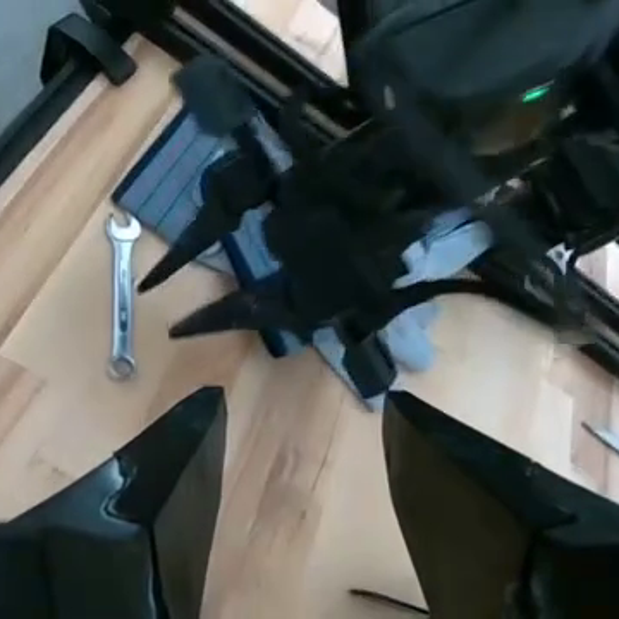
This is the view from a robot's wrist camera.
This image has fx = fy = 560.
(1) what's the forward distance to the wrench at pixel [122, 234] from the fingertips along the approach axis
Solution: 25.5 centimeters
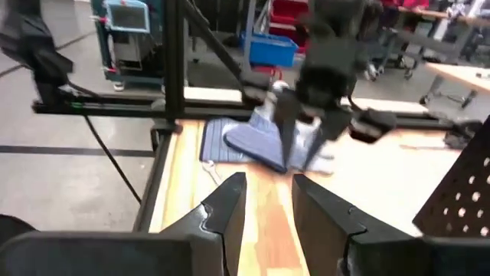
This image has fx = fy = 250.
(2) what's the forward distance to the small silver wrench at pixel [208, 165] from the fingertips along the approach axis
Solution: 28.6 centimeters
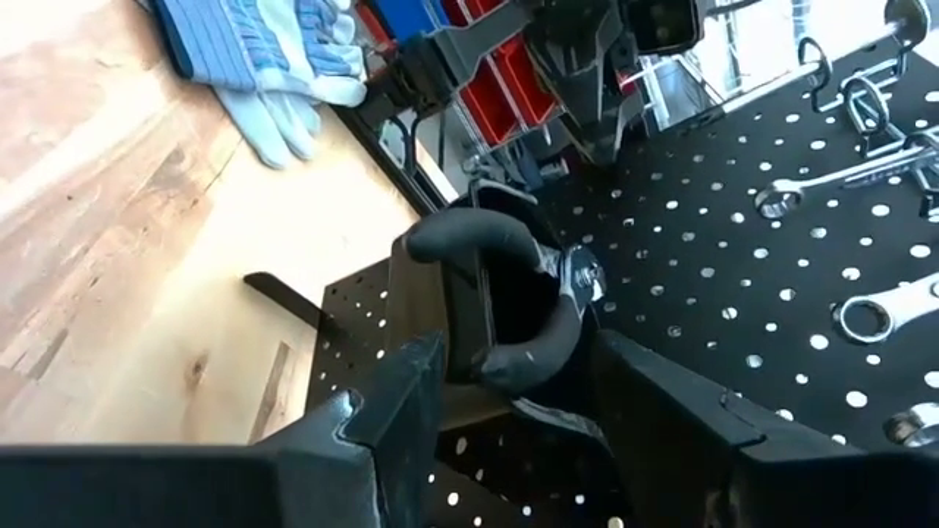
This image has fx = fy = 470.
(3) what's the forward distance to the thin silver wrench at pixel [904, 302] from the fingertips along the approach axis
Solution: 6.5 centimeters
